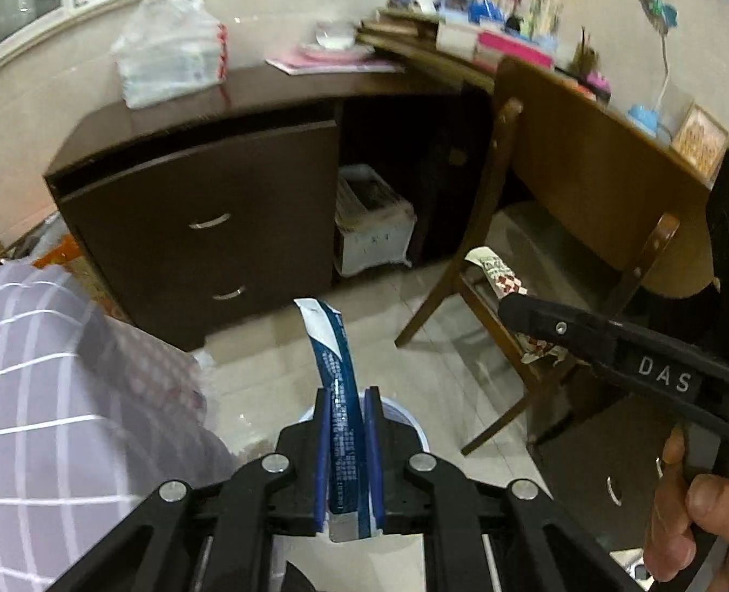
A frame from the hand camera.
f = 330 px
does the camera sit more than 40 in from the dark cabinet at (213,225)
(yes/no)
No.
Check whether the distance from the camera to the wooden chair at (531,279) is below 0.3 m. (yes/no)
No.
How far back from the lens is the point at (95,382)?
Estimated at 123 mm.
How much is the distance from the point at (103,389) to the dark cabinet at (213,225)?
It's about 574 mm.
